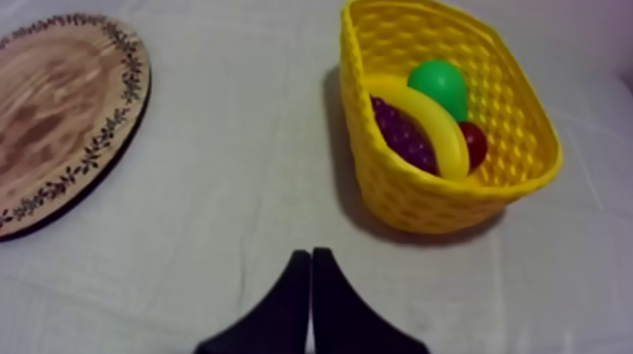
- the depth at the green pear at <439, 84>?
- 34.5 centimetres
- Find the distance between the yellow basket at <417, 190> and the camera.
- 23.3 centimetres
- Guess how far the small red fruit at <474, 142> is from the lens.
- 33.0 centimetres
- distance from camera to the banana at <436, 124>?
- 31.3 centimetres
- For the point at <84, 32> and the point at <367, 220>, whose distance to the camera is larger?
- the point at <84, 32>
